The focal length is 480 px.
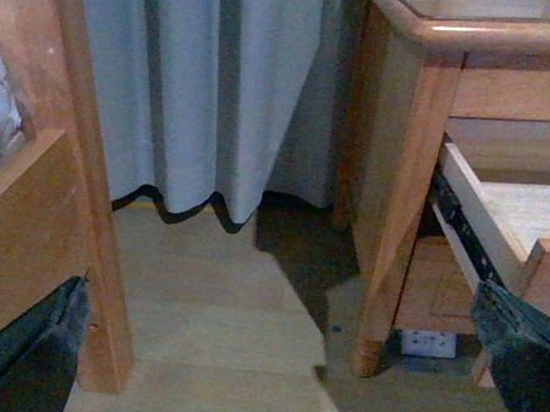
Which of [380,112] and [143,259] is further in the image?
[143,259]

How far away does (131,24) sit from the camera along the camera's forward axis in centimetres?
74.6

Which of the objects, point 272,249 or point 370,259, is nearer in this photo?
point 370,259

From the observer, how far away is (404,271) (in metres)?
0.58

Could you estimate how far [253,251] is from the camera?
0.92m

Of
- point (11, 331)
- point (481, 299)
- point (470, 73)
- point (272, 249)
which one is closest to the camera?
point (11, 331)

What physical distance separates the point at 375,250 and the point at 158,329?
367 millimetres

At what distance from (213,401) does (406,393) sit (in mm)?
267

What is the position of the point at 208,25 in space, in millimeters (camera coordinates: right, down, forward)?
(-105, -285, 751)

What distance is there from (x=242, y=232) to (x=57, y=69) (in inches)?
24.34

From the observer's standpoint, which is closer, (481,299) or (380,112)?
(481,299)

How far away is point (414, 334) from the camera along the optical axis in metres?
0.74

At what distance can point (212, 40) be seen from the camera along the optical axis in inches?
30.40

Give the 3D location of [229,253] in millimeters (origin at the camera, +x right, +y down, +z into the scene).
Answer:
(-88, 88, 908)

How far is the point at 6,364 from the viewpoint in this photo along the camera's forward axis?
0.232ft

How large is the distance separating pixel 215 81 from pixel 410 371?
0.55m

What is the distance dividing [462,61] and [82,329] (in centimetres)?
42.9

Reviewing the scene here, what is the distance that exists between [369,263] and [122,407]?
378mm

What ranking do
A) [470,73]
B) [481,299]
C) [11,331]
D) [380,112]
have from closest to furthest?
1. [11,331]
2. [481,299]
3. [470,73]
4. [380,112]

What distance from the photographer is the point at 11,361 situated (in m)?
0.07

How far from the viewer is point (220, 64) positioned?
0.81 m

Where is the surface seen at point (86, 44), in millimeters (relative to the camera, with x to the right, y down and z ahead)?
(-168, -144, 413)

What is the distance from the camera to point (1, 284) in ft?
1.00
